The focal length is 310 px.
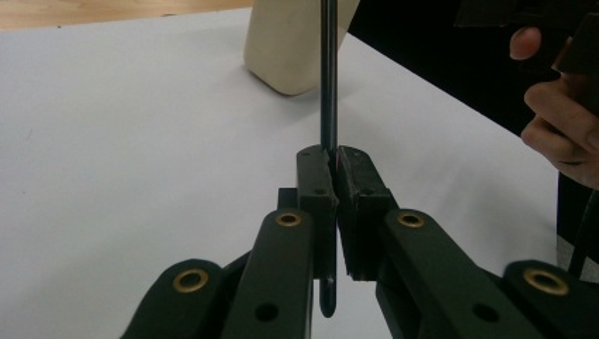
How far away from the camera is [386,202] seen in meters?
0.080

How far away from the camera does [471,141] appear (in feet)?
1.307

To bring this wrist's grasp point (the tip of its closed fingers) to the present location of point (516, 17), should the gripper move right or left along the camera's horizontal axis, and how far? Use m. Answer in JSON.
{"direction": "right", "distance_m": 0.129}

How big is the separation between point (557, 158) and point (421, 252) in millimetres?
216

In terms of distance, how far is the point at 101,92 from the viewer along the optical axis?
10.00 inches

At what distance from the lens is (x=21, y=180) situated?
18.4 cm

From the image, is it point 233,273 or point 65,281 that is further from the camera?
point 65,281

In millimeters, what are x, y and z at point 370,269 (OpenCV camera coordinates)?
(19, 27, 84)

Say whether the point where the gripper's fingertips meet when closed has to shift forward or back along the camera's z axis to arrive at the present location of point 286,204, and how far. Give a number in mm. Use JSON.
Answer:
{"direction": "back", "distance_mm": 26}

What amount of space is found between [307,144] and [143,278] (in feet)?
0.581

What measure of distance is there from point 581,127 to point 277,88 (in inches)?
9.85

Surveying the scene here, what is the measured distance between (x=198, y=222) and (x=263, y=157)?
84 millimetres

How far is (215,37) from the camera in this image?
37.4 cm

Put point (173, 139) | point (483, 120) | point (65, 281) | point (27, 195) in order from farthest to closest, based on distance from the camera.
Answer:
point (483, 120), point (173, 139), point (27, 195), point (65, 281)

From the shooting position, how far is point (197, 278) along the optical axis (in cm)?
6.1

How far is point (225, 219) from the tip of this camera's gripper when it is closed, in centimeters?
11.7

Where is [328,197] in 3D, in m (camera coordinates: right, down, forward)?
(0.007, 0.007, 0.080)

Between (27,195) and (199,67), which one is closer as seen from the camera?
(27,195)

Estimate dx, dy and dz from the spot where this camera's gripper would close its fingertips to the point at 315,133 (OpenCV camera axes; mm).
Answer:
(7, -44, 195)

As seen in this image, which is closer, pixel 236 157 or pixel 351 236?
pixel 351 236

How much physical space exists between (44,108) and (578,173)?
1.269ft

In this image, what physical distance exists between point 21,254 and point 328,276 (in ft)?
0.558

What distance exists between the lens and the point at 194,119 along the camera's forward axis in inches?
10.50

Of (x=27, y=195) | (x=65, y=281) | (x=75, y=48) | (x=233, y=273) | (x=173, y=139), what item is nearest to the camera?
(x=233, y=273)

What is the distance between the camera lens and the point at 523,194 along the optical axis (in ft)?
1.155

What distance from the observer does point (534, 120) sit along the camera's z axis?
227 millimetres

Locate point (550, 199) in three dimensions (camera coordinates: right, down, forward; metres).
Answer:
(0.297, 0.036, 0.361)
